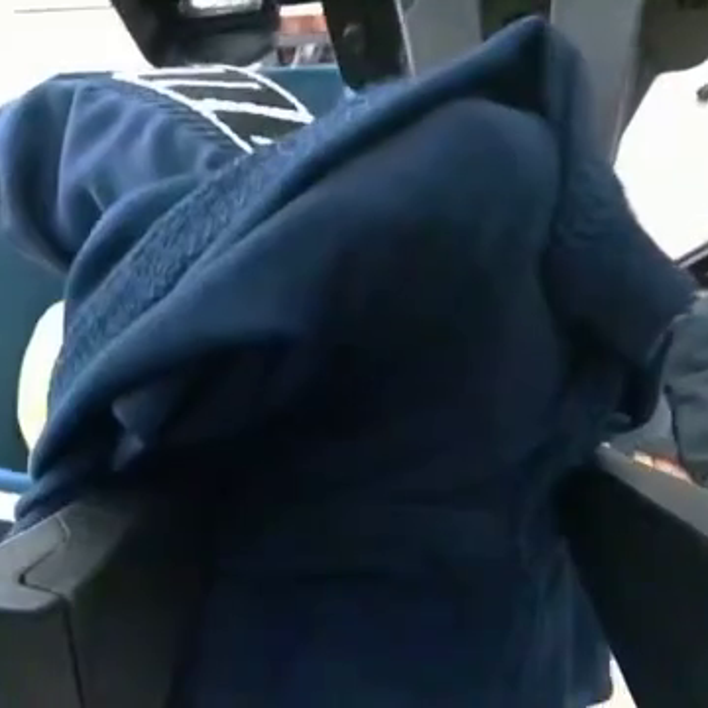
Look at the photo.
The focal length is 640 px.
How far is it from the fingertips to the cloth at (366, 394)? Approximately 0.027 meters
